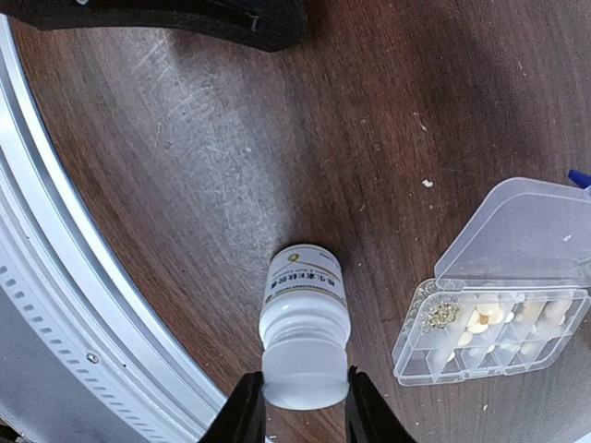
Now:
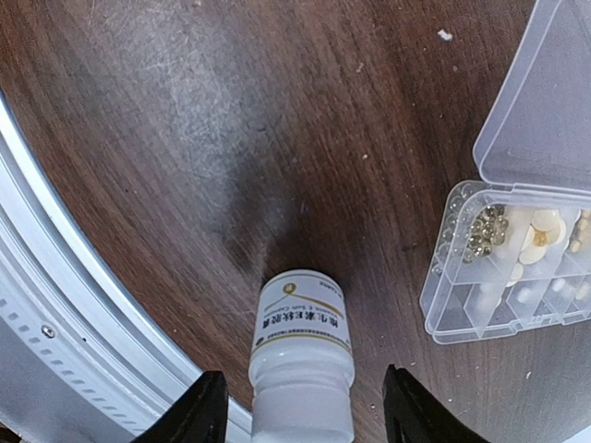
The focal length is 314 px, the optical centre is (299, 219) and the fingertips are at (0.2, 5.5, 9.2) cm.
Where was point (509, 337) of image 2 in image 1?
[460, 382]
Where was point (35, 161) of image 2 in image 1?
[101, 237]
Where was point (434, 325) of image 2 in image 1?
[400, 371]
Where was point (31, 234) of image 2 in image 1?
[91, 288]
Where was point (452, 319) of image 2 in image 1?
[415, 368]
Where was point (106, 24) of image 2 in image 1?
[171, 149]
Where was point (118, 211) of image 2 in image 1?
[174, 283]
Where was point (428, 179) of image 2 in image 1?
[402, 278]
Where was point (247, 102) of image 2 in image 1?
[280, 226]
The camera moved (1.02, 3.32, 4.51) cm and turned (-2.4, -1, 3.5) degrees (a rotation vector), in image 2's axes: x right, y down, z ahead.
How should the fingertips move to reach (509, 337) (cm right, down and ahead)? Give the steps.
Same point in image 1: (460, 382)
Lens distortion: too large to triangulate
Depth: about 14.2 cm
Right of the camera: about 11.9 cm
Down from the camera: about 6.7 cm
From the fingertips = (right, down, depth) - fingertips = (11.9, 6.7, 14.2) - (0.2, 5.5, 9.2) = (11.7, 1.2, 5.0) cm
Between the fingers? no
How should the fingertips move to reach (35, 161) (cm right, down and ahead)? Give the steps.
Same point in image 1: (101, 237)
Lens distortion: too large to triangulate
Depth: about 9.6 cm
Right of the camera: about -10.9 cm
Down from the camera: about -2.4 cm
From the fingertips = (right, down, depth) - fingertips = (-10.9, -2.4, 9.6) - (0.2, 5.5, 9.2) = (-11.1, -7.9, 0.4) cm
Between the fingers? no
